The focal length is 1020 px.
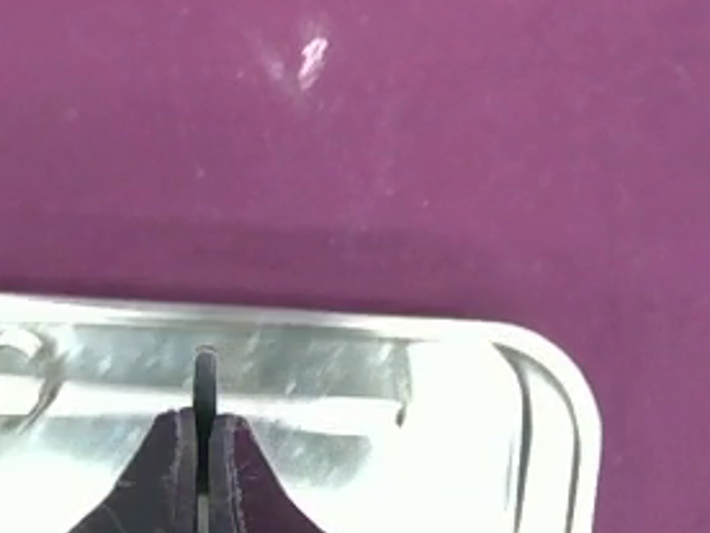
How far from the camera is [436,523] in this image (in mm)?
293

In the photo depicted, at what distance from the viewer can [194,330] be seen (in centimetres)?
28.1

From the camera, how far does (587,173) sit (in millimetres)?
289

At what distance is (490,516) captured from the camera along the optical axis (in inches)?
11.60

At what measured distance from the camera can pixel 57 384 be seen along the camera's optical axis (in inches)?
10.93

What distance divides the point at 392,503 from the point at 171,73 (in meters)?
0.136

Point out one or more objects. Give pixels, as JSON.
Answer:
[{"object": "instrument", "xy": [207, 374]}]

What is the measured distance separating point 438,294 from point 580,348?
4.3 cm

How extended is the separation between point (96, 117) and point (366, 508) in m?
0.134

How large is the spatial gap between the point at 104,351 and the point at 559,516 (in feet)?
0.454

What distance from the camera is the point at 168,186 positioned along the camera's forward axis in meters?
0.280

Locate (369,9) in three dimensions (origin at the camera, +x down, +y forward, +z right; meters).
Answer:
(-0.069, 0.280, 0.003)

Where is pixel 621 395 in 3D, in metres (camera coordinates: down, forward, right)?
(0.037, 0.296, 0.074)

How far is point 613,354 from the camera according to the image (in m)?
0.295

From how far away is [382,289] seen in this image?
0.944 ft
